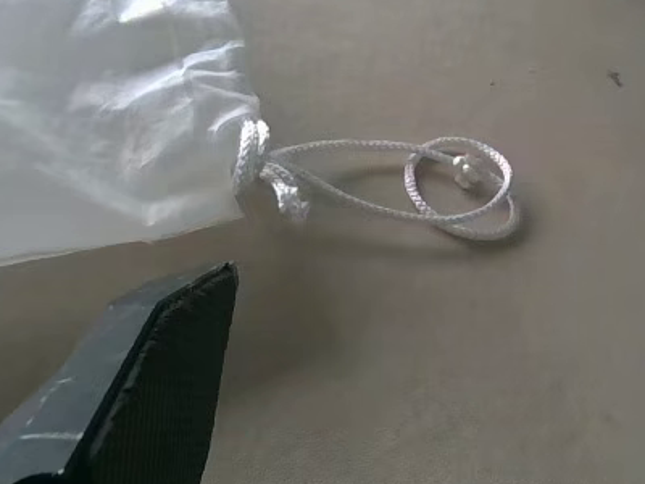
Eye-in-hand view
Query: Which is nearer to us in this shot, the spot at pixel (437,342) or the spot at pixel (574,49)?
A) the spot at pixel (437,342)
B) the spot at pixel (574,49)
Result: A) the spot at pixel (437,342)
Query: How far from the spot at pixel (489,333) is the spot at pixel (589,268)?
A) 0.022 m
B) 0.038 m
C) 0.065 m
D) 0.013 m
Result: B) 0.038 m
Query: am i right that the spot at pixel (91,228) is further from camera than the spot at pixel (579,41)
A) No
B) Yes
Result: A) No
